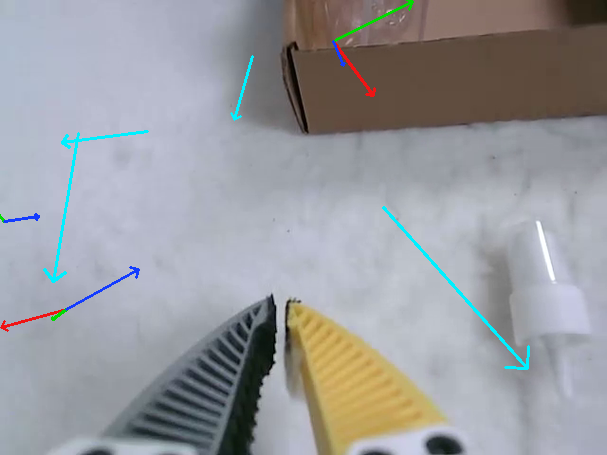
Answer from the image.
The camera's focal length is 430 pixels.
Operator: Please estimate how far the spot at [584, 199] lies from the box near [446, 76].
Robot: 75 mm
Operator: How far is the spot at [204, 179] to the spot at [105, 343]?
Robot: 79 mm
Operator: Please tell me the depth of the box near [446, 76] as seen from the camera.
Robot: 161 mm
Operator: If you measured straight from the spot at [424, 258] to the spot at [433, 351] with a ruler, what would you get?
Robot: 35 mm
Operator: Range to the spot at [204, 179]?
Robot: 195 mm
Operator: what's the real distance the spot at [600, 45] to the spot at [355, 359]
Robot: 139 mm
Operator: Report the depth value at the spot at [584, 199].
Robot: 171 mm
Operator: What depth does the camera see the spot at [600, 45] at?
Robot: 148 mm
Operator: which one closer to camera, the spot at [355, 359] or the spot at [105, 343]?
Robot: The spot at [355, 359]
